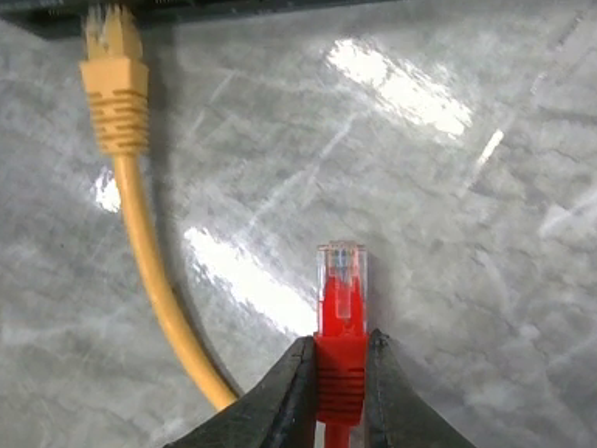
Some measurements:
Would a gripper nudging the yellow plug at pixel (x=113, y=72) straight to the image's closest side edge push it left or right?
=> Left
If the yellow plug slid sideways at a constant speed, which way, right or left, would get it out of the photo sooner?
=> Left
